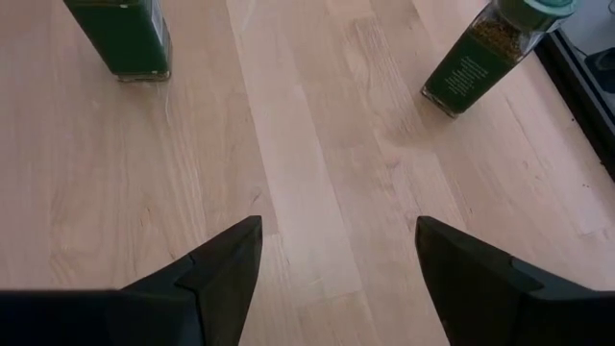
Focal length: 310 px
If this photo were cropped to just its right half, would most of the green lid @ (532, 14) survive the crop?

Yes

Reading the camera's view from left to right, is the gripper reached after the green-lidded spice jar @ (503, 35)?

No

